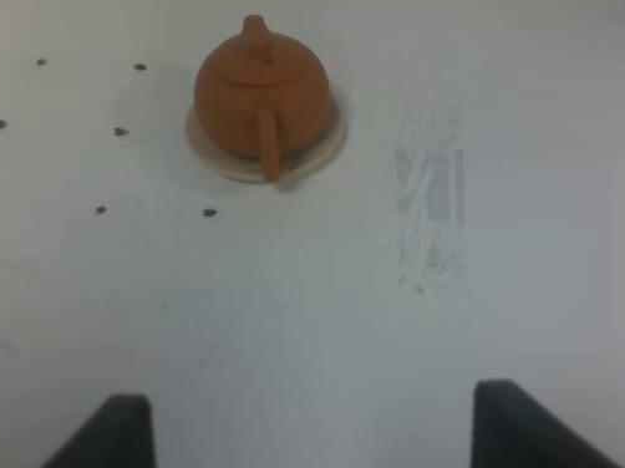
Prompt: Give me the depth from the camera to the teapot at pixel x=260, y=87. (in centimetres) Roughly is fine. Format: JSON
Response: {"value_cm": 45}

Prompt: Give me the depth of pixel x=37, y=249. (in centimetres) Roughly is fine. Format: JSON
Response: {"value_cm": 45}

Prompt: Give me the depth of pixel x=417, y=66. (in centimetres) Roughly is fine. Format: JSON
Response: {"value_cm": 57}

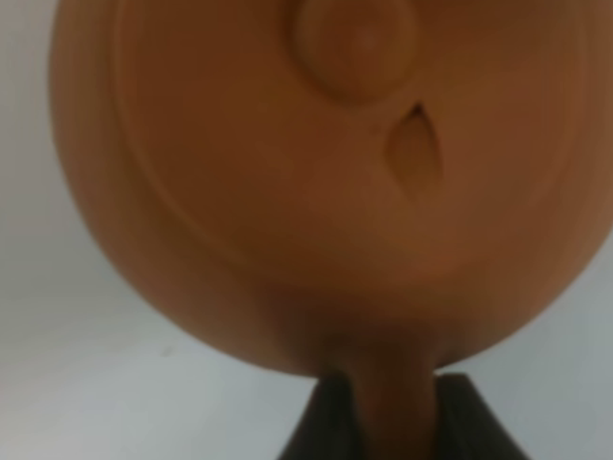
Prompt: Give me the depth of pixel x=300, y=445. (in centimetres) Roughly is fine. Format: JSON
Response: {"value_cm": 10}

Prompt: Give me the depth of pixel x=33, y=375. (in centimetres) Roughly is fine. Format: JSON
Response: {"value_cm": 23}

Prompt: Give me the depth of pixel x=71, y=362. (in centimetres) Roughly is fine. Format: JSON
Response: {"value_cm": 24}

